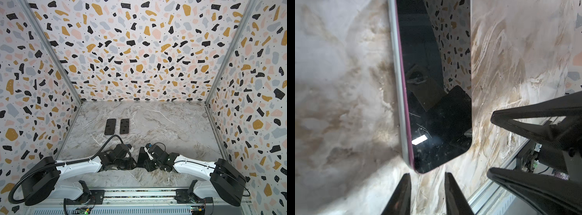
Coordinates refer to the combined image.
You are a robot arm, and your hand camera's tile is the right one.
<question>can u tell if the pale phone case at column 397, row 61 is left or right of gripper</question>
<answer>left</answer>
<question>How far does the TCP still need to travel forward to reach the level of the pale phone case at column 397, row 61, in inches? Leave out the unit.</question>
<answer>1.6</answer>
